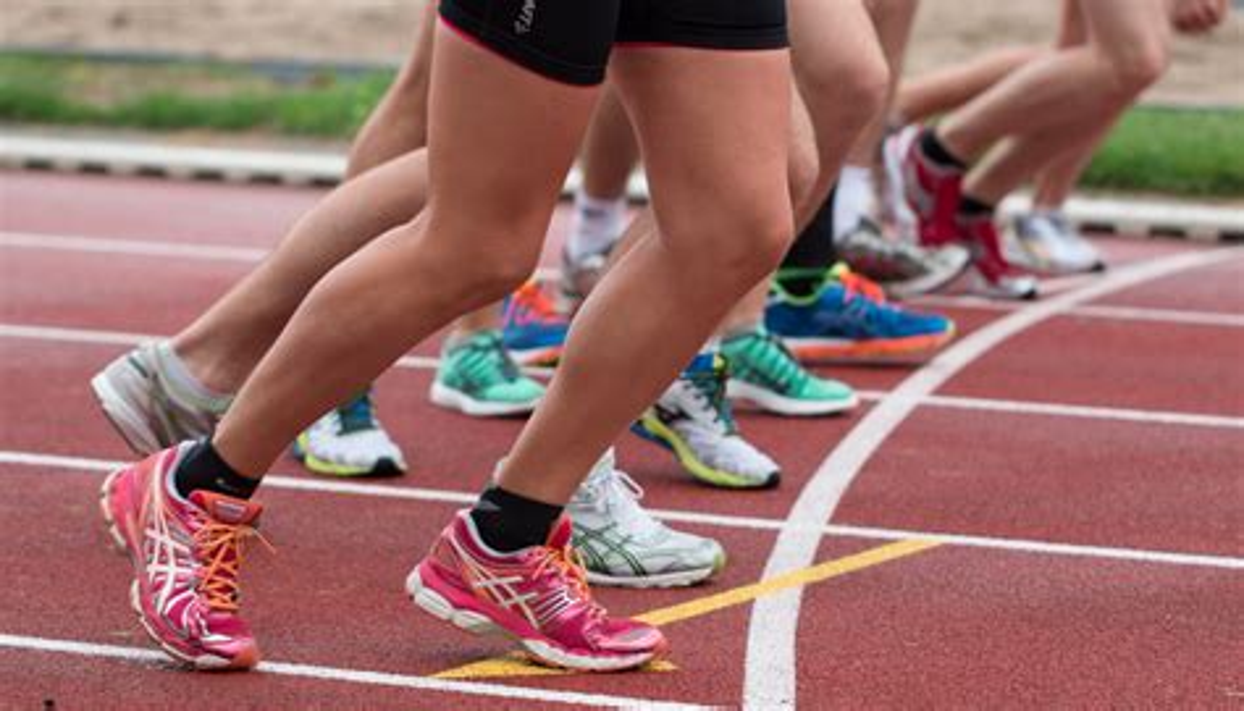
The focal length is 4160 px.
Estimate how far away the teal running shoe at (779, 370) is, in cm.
1043.0
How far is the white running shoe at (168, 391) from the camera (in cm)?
802.3
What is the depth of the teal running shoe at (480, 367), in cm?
1034.0
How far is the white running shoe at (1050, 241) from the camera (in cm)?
1537.3
